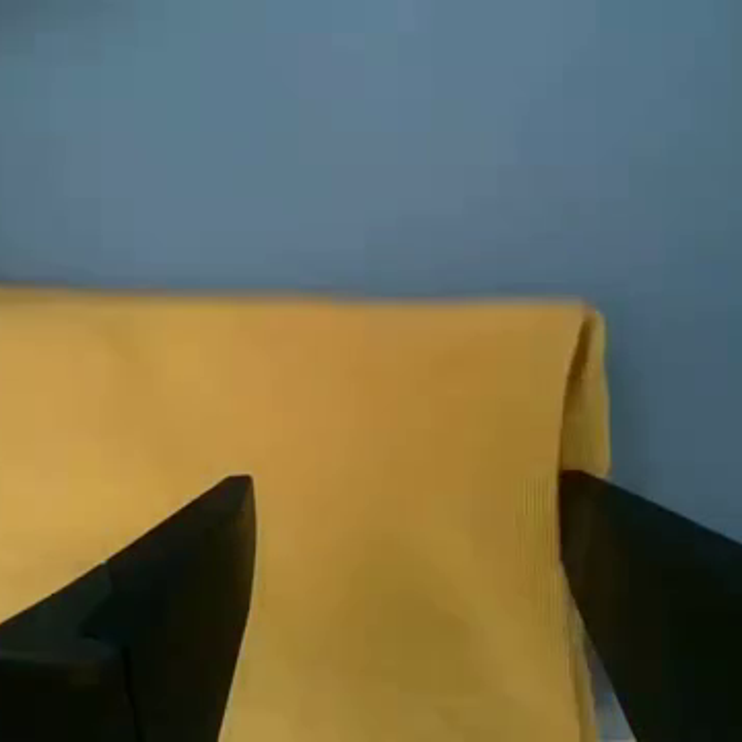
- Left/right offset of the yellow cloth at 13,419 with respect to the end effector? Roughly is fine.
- Left: 0.09 metres.
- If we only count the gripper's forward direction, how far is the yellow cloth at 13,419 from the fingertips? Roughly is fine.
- 0.05 metres.
